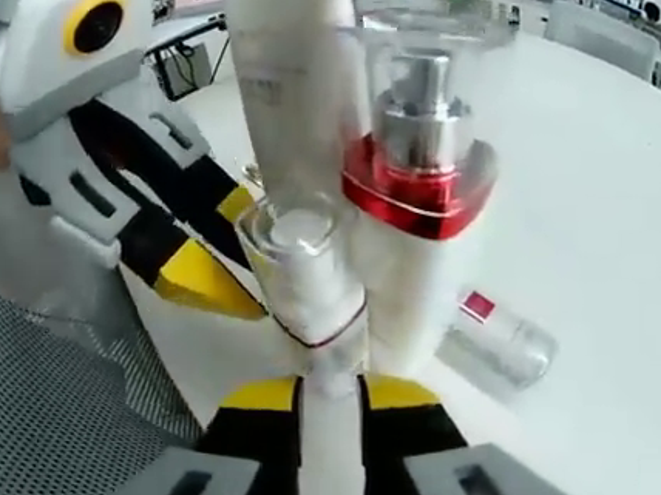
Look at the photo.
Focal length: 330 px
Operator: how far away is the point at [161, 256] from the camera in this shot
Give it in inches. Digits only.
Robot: 4
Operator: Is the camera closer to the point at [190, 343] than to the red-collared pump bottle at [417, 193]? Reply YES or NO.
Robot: NO
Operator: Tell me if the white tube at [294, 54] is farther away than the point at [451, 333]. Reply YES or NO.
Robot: NO
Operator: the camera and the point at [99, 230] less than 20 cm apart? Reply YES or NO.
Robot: YES
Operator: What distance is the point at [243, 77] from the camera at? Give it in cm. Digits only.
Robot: 10
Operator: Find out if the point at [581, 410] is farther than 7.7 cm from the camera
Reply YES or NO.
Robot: YES
